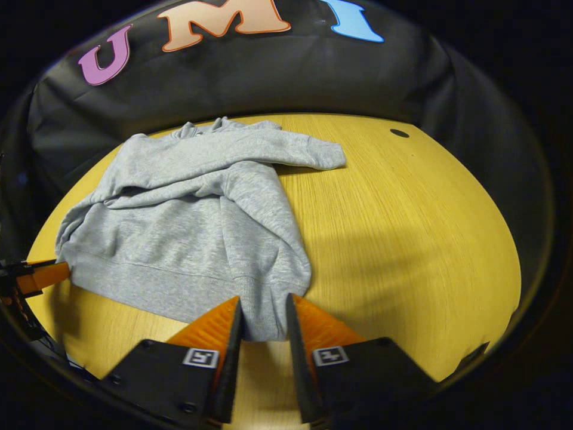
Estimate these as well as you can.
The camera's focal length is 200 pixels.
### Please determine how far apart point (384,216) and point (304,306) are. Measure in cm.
Approx. 15.6 centimetres

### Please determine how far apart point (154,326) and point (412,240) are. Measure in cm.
Approx. 28.8 centimetres

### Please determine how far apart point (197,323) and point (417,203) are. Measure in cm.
Approx. 28.9 centimetres

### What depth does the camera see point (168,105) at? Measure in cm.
Approx. 42.2 centimetres

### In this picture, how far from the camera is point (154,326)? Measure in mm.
Approx. 118 millimetres

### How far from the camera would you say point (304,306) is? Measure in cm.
Approx. 11.9 centimetres

